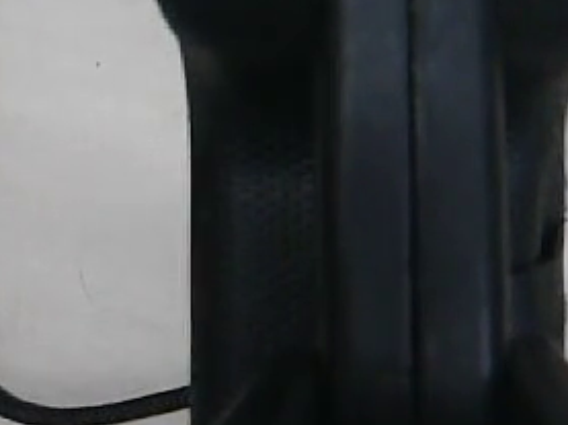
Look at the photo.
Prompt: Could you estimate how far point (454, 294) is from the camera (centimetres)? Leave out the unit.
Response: 10.5

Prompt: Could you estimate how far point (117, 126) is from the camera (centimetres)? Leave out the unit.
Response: 33.4

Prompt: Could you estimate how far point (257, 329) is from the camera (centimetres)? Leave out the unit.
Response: 13.3

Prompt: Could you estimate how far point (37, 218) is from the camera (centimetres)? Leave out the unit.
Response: 33.6

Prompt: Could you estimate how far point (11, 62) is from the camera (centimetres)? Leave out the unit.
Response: 34.0

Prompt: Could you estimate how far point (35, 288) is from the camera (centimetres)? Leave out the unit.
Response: 33.5

